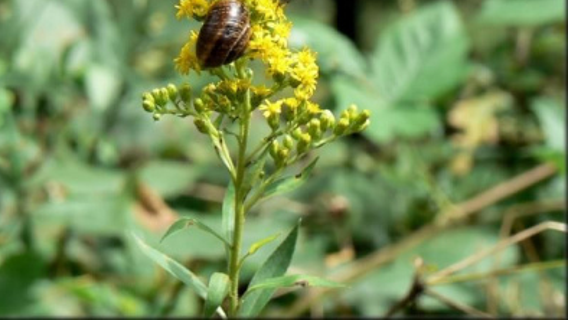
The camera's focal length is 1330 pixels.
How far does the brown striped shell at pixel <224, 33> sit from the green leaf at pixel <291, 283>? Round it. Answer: That's roughly 6 cm.
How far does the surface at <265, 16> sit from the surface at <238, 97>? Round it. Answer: That's roughly 2 cm.
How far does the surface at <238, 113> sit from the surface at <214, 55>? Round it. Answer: That's roughly 2 cm.
